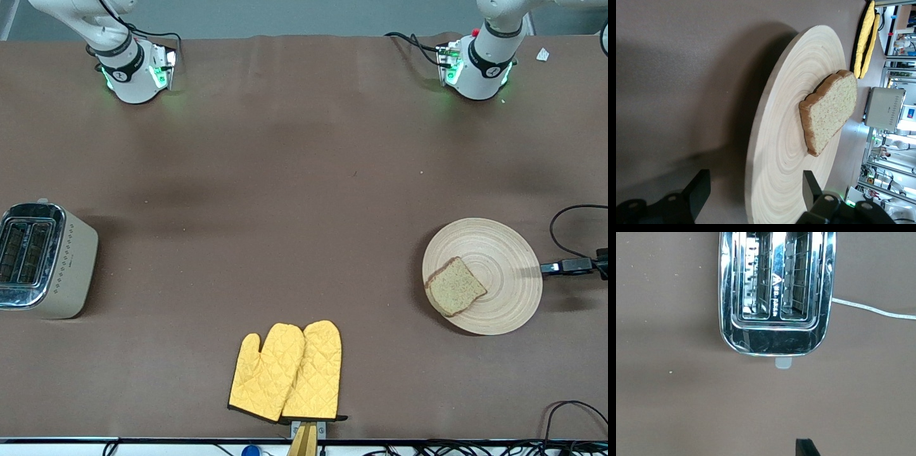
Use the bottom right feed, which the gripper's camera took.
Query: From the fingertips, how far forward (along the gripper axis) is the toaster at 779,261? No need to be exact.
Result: 26 centimeters
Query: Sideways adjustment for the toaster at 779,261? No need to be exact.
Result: 9 centimeters to the right
